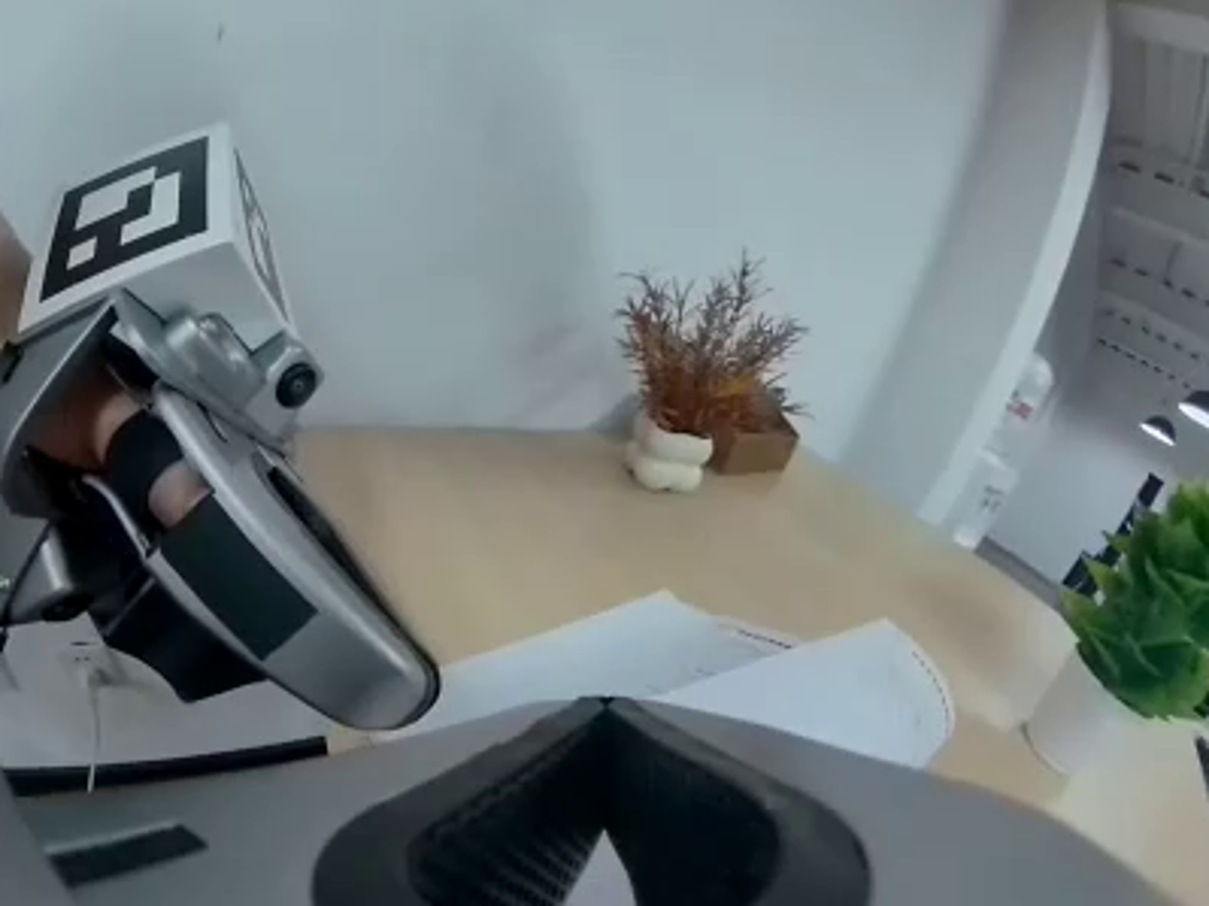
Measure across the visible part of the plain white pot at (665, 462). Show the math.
True span ≈ 9.8 cm
Edge pixels: (627, 445), (702, 471)
Span in pixels = √((702 - 627)² + (471 - 445)²) = 79 px
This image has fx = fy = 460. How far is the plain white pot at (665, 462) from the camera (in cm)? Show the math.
Depth = focal length × true span / span in pixels = 460 × 9.8 / 79 = 57.1 cm
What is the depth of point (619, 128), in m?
0.487
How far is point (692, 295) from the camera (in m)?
0.686
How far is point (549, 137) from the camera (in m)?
0.454
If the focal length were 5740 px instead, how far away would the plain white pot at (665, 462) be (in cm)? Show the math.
Depth = focal length × true span / span in pixels = 5740 × 9.8 / 79 = 712.1 cm
